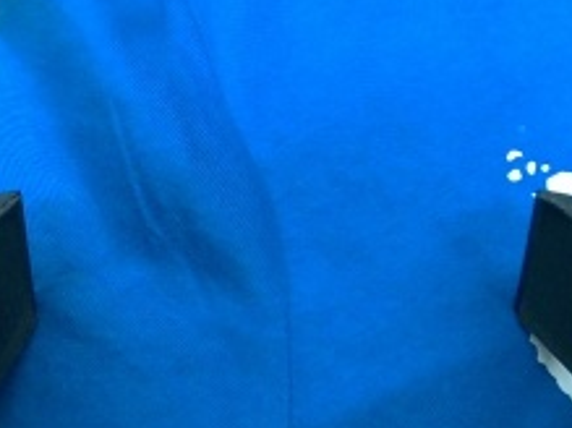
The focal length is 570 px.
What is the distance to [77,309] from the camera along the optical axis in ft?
0.282

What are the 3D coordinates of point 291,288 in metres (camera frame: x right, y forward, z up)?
(0.000, 0.092, -0.012)

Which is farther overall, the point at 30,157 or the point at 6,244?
the point at 30,157

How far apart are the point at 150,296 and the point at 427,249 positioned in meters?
0.046

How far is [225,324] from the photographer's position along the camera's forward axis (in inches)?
3.44

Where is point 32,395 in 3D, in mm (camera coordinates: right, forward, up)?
(-37, 80, -27)

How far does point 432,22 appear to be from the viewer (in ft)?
0.442

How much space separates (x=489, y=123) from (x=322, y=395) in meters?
0.069

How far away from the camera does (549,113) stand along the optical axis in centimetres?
12.7

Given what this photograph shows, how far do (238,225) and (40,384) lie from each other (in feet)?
0.127

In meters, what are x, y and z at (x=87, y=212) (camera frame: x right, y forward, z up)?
(-0.034, 0.093, 0.000)

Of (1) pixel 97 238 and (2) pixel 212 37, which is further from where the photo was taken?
(2) pixel 212 37

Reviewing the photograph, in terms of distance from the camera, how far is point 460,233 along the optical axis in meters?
0.100

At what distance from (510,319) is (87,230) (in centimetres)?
7.0

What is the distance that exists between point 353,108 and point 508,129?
1.38 inches

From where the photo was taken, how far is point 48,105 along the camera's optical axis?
100 mm

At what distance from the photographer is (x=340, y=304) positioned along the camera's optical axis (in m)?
0.092

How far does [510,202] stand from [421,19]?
0.053 m

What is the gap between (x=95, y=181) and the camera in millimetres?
95

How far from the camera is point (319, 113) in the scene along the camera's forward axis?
10.5cm

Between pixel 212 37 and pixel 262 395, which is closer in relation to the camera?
pixel 262 395
